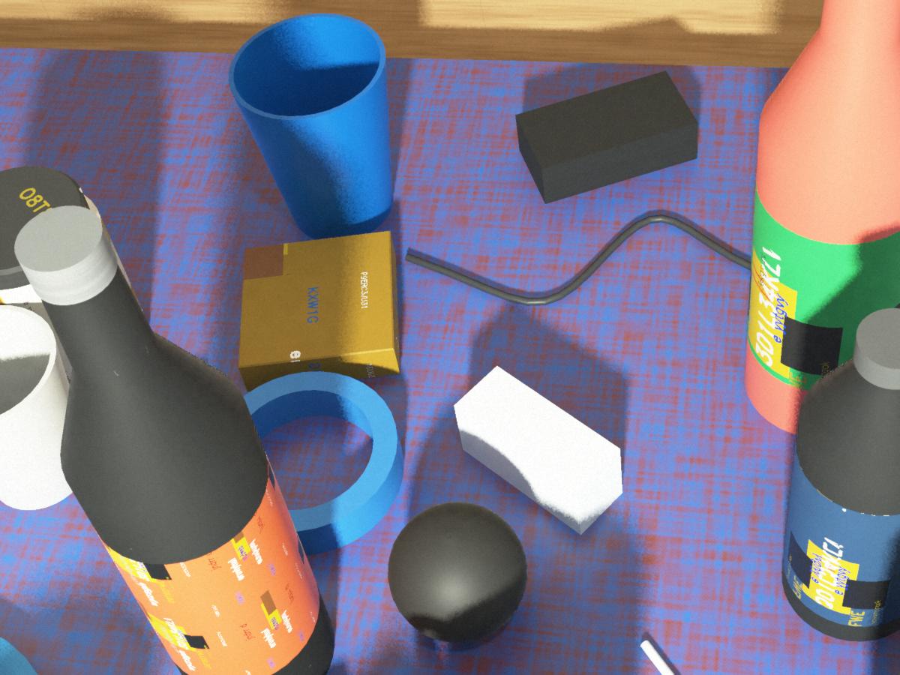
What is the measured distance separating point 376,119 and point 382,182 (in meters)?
0.054

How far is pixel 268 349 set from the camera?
0.807 m

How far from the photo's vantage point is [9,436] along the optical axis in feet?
2.371

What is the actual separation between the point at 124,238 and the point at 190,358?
1.230ft

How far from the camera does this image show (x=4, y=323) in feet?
2.502

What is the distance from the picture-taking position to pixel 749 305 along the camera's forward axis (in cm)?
73.0

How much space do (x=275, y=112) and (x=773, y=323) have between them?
33.5 centimetres

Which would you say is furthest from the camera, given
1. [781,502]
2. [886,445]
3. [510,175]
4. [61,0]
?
[61,0]

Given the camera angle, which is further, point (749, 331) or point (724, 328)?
point (724, 328)

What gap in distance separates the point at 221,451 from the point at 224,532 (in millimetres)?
40

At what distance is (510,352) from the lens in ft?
2.672

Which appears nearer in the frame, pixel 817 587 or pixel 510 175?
pixel 817 587

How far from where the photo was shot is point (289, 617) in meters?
0.647

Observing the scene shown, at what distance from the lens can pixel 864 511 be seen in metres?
0.596

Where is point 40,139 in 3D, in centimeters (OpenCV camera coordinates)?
(-27.7, -13.4, 97.8)

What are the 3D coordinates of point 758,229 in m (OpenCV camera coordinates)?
(0.144, -0.050, 0.675)

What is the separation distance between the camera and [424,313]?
84.0 centimetres
